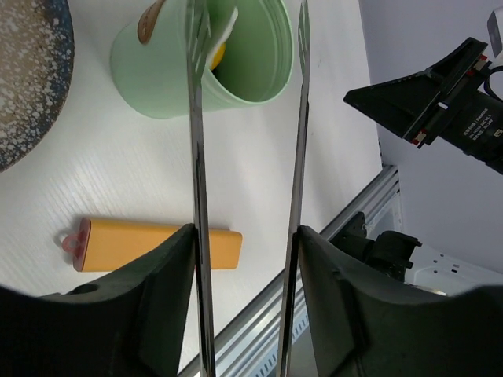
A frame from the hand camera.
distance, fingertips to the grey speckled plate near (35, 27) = 10.4 inches
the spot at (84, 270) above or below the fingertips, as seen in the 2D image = below
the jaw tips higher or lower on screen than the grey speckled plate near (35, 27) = lower
